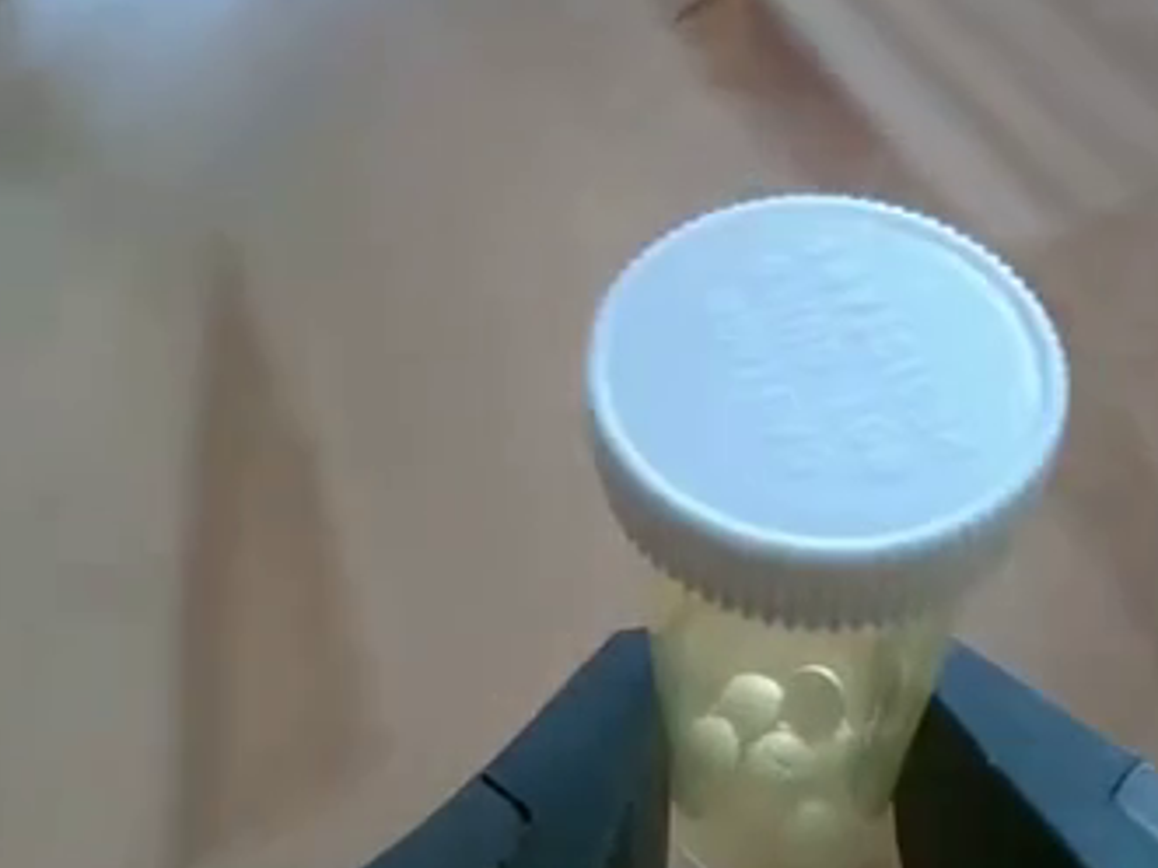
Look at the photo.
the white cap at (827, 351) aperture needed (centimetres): 2.5
